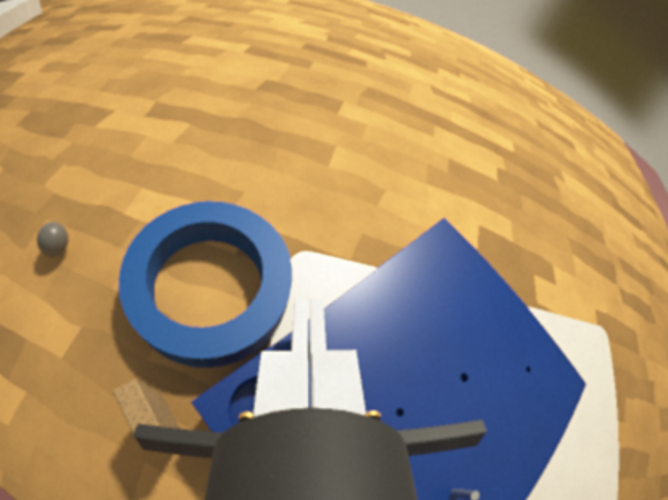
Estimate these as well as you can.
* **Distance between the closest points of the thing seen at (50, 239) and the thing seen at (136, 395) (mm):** 133
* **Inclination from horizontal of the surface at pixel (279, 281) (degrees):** 0
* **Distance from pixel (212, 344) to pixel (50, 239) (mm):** 150
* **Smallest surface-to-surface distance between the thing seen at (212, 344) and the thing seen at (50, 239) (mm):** 63
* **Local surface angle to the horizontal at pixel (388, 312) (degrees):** 0
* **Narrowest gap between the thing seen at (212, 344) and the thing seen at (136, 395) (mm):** 23
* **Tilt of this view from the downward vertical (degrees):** 36
